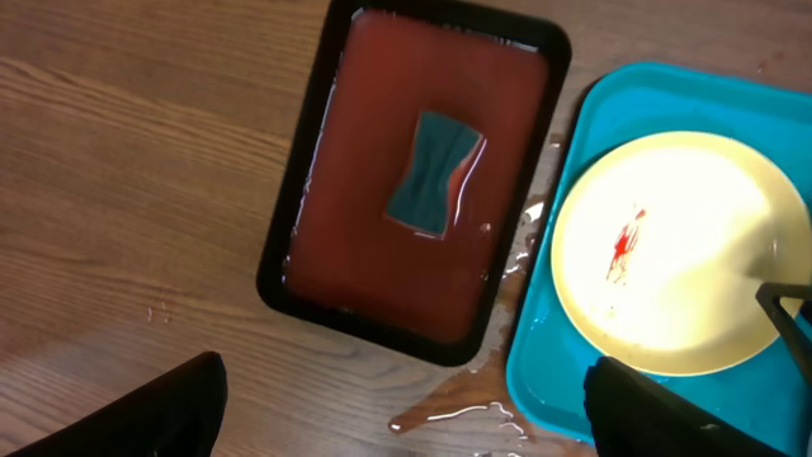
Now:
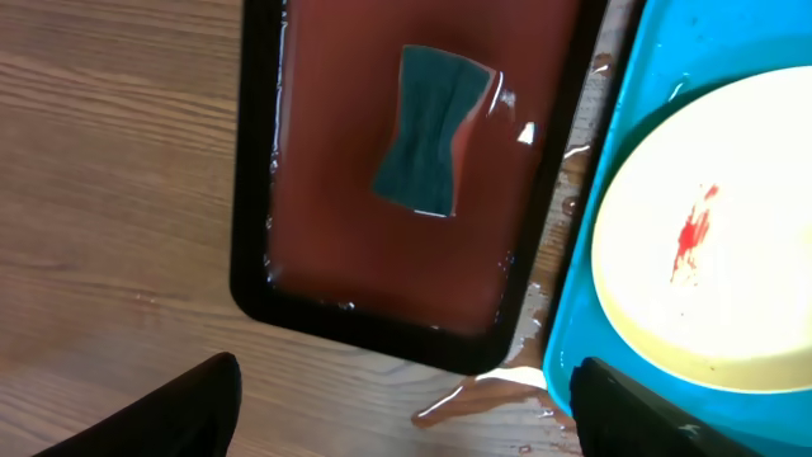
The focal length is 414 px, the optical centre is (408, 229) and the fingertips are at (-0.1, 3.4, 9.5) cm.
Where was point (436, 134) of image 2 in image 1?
[438, 175]
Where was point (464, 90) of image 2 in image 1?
[461, 145]
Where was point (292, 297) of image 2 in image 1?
[300, 297]
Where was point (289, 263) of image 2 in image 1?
[303, 268]
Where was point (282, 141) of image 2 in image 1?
[314, 170]
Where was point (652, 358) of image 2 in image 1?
[600, 346]
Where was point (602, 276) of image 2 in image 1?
[560, 274]
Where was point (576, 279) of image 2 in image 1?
[535, 293]
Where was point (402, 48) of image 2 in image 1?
[420, 112]
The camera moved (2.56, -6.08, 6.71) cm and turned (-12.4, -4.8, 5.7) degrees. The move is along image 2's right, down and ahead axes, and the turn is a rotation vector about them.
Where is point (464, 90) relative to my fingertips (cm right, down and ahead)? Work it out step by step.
In image 1: (461, 145)
Lens distortion: small
Without the rotation = (461, 145) rotated by (12.4, 4.8, -5.7) degrees = (488, 37)
Parallax in y = 37 - 90 = -53 px
Pixels from centre = 37 - 229 = -192 px
Depth = (focal length * move down - pixels from centre * move ahead) / parallax = (414 * (-6.08) - (-192) * 6.71) / (-53) = (-2517.12 - (-1288.32)) / (-53) = -1228.8 / (-53) = 23.2 cm
Right of the camera = (x - centre x) * depth / focal length = (464 - 408) * 23.2 / 414 = 3.1 cm
Down from the camera = (y - centre y) * depth / focal length = (90 - 229) * 23.2 / 414 = -7.8 cm
From the fingertips = (right, down, depth) - fingertips = (3.1, -7.8, 23.2) - (-0.1, 3.4, 9.5) = (3.2, -11.2, 13.7) cm
Is that point where the fingertips would close? no
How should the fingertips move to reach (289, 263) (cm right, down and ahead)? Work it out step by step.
In image 1: (303, 268)
Lens distortion: small
Without the rotation = (303, 268) rotated by (12.4, 4.8, -5.7) degrees = (339, 187)
Parallax in y = 187 - 263 = -76 px
Pixels from centre = 187 - 229 = -42 px
Depth = (focal length * move down - pixels from centre * move ahead) / parallax = (414 * (-6.08) - (-42) * 6.71) / (-76) = (-2517.12 - (-281.82)) / (-76) = -2235.3 / (-76) = 29.4 cm
Right of the camera = (x - centre x) * depth / focal length = (289 - 408) * 29.4 / 414 = -8.5 cm
Down from the camera = (y - centre y) * depth / focal length = (263 - 229) * 29.4 / 414 = 2.4 cm
From the fingertips = (right, down, depth) - fingertips = (-8.5, 2.4, 29.4) - (-0.1, 3.4, 9.5) = (-8.4, -1.0, 19.9) cm
Is that point where the fingertips would close? no
